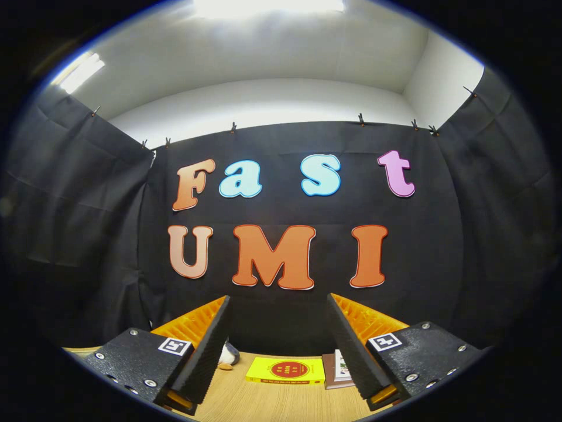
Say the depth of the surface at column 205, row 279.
846 mm
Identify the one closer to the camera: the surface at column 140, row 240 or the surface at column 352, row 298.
the surface at column 352, row 298
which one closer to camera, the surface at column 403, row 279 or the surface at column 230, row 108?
the surface at column 403, row 279
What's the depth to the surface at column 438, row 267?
658 mm
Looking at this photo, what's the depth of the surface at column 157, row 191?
1123 mm
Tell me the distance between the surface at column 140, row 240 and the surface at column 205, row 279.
617 mm
